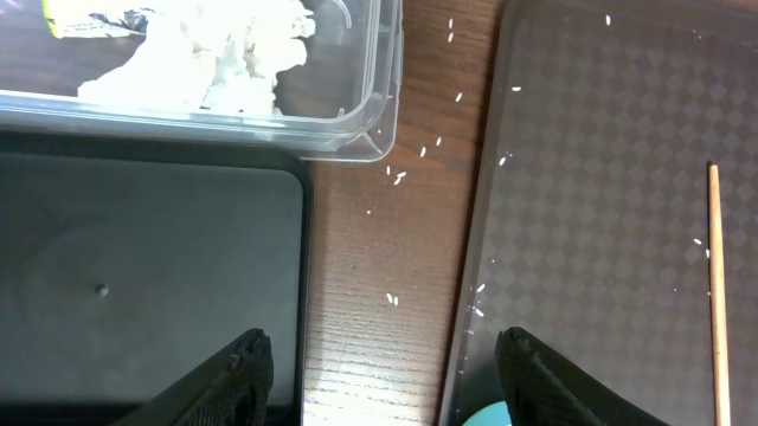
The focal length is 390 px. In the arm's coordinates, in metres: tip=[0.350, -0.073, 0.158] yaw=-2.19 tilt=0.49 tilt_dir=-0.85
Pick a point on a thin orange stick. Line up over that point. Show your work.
Thin orange stick: pixel (714, 284)
Going straight down, the gripper lands at: (350, 266)
Offset right in the image ~ 0.269 m
Offset up in the image ~ -0.014 m
Image right, in the arm's axes = (cos(yaw), sin(yaw)) = (cos(-2.19), sin(-2.19)) = (-0.580, -0.814)
Image up, in the arm's axes = (-sin(yaw), cos(yaw)) = (0.814, -0.580)
Move = offset right * image right + offset up * image up = 0.269 * (-0.580, -0.814) + (-0.014) * (0.814, -0.580) = (-0.167, -0.211) m
Goal = tip + move = (0.350, -0.073) + (-0.167, -0.211) = (0.183, -0.284) m
Distance to move = sqrt((-0.167)**2 + (-0.211)**2) = 0.269 m
Lined up before the move (within 0.02 m)? 0.269 >= 0.02, so no
